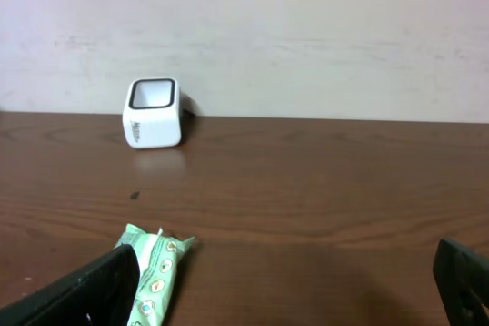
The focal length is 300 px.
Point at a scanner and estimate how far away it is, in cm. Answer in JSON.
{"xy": [154, 114], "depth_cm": 45.6}
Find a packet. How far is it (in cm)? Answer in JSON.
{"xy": [154, 272], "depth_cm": 25.0}
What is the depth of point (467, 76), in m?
0.539
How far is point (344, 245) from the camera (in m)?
0.313
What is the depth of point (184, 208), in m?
0.362
